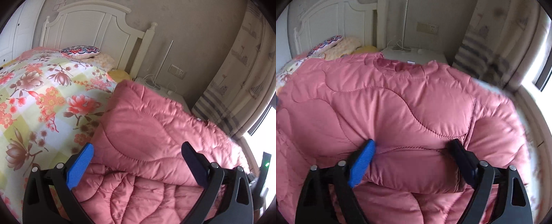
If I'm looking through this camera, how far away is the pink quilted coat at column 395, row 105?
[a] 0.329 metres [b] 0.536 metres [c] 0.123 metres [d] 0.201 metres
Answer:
c
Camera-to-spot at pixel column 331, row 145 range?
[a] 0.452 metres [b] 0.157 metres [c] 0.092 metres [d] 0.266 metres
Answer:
c
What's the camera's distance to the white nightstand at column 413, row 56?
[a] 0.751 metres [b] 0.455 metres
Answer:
a
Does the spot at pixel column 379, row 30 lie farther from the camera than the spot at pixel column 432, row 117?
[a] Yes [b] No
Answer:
a
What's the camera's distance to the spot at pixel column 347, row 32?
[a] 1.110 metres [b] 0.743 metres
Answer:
b
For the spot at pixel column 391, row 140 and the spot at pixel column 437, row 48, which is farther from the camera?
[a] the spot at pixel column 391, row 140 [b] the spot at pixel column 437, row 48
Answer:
b
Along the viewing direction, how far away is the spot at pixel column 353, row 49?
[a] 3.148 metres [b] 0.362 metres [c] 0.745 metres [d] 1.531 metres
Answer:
c
